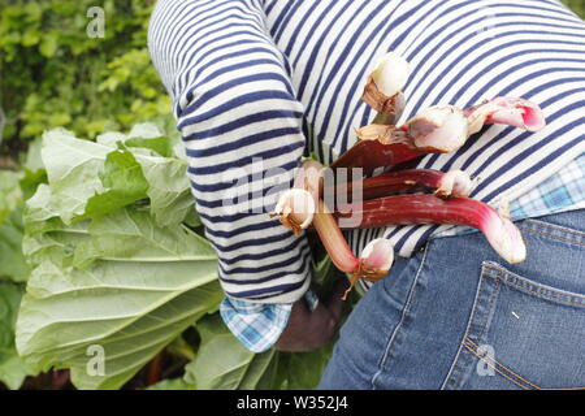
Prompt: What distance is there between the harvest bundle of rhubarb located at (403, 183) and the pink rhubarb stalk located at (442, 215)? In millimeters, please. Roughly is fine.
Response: 57 mm

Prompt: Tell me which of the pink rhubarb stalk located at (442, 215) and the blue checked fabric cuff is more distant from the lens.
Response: the blue checked fabric cuff

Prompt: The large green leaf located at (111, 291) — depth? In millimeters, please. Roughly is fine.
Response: 1300 mm

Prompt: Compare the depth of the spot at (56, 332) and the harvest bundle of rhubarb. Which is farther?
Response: the spot at (56, 332)

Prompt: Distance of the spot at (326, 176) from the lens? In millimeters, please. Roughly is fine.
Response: 990 mm

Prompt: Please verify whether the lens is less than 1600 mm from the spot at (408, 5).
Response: yes

